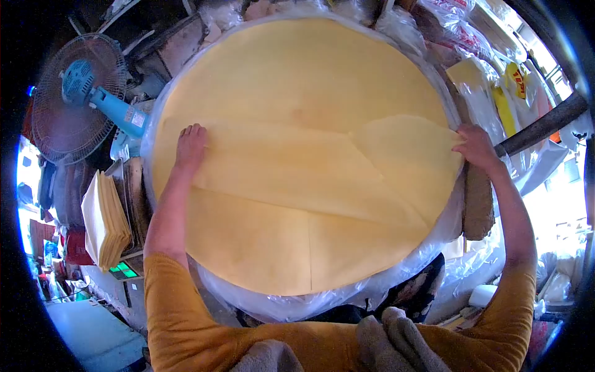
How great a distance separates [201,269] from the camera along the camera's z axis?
1.148ft

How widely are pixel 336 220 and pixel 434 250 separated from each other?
0.270m

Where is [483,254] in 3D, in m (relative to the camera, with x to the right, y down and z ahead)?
(0.897, 0.370, 0.609)

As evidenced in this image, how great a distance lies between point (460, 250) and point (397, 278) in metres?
0.396

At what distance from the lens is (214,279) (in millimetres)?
344

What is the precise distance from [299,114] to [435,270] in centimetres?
55.8

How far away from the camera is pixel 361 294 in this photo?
1.790 feet

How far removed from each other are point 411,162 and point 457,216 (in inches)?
8.29

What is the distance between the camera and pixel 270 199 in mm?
411

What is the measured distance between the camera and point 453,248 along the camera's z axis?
0.535 m

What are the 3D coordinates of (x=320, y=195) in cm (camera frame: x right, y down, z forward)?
(2.5, 2.8, 41.0)

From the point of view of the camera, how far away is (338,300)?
38.0 centimetres

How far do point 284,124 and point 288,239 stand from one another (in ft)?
0.866

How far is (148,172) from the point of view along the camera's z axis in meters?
0.376

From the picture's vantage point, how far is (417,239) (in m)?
0.390

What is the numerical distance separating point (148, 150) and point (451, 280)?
1277 millimetres

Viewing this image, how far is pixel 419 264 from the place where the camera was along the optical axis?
38.5cm

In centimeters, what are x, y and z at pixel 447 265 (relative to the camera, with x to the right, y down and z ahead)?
(61.0, 36.5, 61.5)
